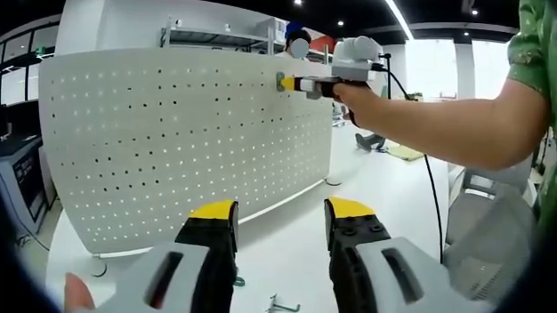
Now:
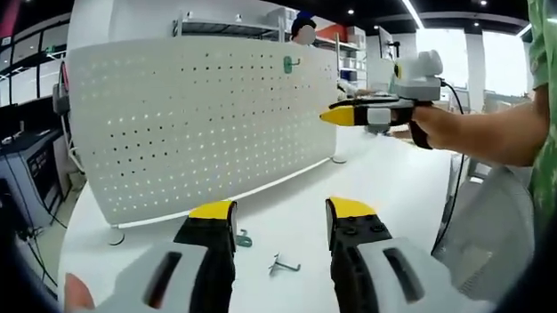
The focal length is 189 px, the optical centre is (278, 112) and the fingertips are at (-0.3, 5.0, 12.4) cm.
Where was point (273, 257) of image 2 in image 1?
[270, 299]
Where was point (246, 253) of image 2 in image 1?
[240, 293]
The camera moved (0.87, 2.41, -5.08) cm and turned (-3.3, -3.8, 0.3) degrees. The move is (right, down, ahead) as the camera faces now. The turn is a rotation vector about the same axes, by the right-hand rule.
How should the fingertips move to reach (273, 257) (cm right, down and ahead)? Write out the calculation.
In image 1: (270, 299)
Lens distortion: too large to triangulate
Depth ≈ 24.2 cm
Right of the camera ≈ -0.8 cm
Down from the camera ≈ 23.7 cm
From the fingertips = (right, down, depth) - fingertips = (-0.8, 23.7, 24.2) - (-0.3, 5.0, 12.4) = (-0.5, 18.7, 11.8) cm
Is that point where the fingertips would close? no
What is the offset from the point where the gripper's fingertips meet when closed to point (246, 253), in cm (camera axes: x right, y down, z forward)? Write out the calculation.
In image 1: (240, 293)
Lens distortion: too large to triangulate
Depth ≈ 25.0 cm
Right of the camera ≈ -5.3 cm
Down from the camera ≈ 23.8 cm
From the fingertips = (right, down, depth) - fingertips = (-5.3, 23.8, 25.0) - (-0.3, 5.0, 12.4) = (-5.0, 18.8, 12.6) cm
Is that point where the fingertips would close? no
